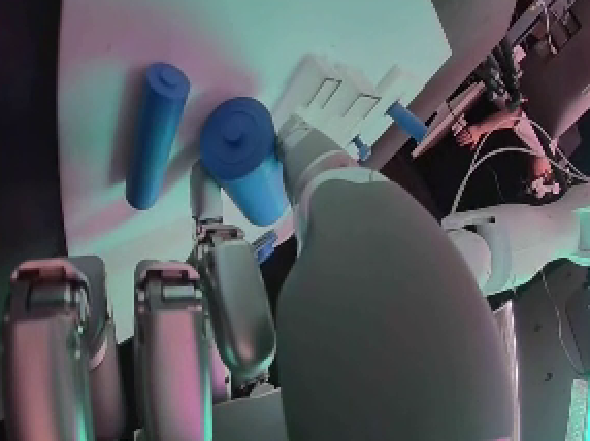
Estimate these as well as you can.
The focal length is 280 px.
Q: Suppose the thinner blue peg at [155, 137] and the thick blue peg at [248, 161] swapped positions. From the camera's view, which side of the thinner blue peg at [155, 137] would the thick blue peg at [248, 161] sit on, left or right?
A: left
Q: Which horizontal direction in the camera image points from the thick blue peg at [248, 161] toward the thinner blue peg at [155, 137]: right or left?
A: left
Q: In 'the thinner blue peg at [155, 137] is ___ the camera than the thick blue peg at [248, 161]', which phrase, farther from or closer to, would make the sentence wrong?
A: farther from
